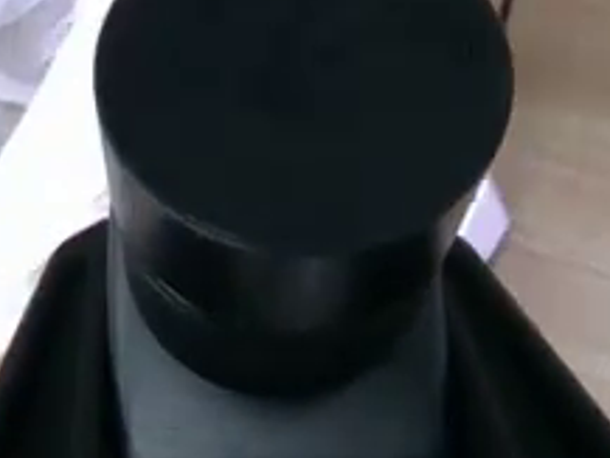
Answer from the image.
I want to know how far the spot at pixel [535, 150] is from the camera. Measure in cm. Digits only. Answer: 45.1
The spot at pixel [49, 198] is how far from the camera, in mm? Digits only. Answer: 417
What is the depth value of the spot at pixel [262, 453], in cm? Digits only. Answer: 9.7
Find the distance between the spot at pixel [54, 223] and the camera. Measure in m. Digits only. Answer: 0.421
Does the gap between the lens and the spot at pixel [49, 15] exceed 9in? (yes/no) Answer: Yes.
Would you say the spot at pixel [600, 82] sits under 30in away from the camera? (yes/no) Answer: Yes.
